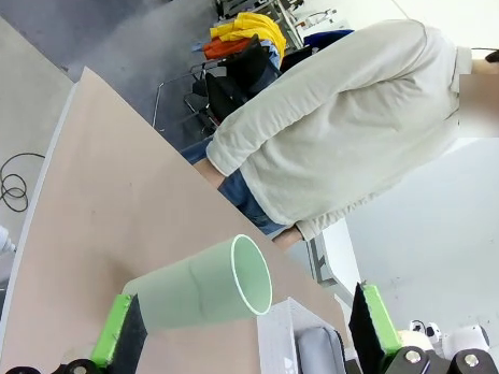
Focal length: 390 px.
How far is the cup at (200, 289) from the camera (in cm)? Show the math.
True size ≈ 7.5 cm
Edge pixels: (186, 258), (215, 323)
Apparent size = sqrt((215 - 186)^2 + (323 - 258)^2) = 71 px
Depth = focal length * true size / apparent size = 390 * 7.5 / 71 = 41.2 cm
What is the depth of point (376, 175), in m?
0.870
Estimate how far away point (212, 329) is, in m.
0.579
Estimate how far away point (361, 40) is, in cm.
69.7
